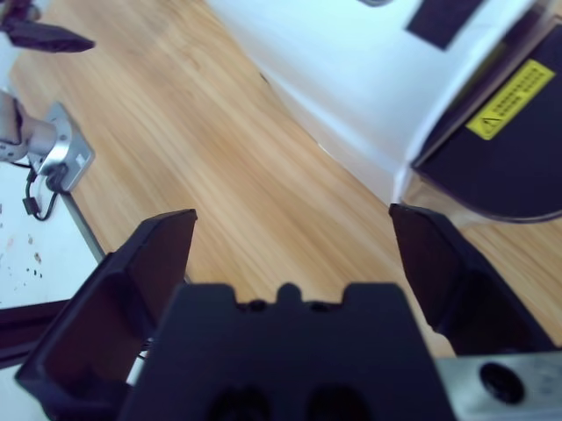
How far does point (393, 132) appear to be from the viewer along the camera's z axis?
13.3cm

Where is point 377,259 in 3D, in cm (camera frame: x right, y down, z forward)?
(10.3, 4.2, 30.1)

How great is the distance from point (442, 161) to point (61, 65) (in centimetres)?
77.9

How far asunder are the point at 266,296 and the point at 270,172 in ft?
0.547

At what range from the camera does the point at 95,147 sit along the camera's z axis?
486 mm

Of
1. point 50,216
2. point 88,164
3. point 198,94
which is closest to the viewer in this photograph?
point 198,94

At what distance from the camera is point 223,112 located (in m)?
0.393

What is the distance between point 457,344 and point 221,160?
365 millimetres

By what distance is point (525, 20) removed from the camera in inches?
4.75

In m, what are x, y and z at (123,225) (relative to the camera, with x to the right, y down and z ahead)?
(-0.281, 0.005, 0.444)

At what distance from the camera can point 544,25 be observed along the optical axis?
122 mm

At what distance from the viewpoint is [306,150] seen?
1.124ft

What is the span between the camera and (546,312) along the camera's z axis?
0.243 meters

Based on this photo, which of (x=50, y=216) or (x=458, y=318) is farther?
(x=50, y=216)

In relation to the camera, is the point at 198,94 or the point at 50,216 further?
the point at 50,216

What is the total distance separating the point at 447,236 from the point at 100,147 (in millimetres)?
582

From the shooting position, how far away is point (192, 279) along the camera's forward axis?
0.386 meters
